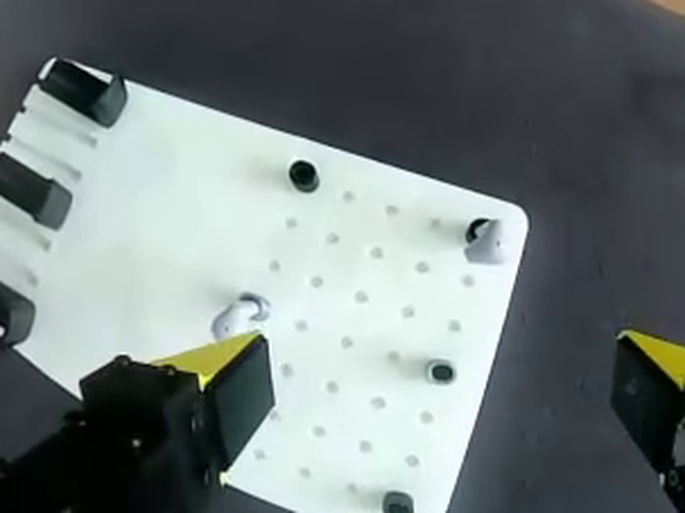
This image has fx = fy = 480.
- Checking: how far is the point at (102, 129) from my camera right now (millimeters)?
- The camera is 232 mm from the point at (102, 129).
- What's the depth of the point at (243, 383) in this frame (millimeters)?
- I'd say 95 mm.
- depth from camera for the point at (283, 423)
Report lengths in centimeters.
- About 19.5 cm from the camera.
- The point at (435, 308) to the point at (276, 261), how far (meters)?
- They're about 0.071 m apart.
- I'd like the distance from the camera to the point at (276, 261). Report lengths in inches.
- Close to 8.2 in.
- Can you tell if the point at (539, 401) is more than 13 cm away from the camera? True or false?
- True.
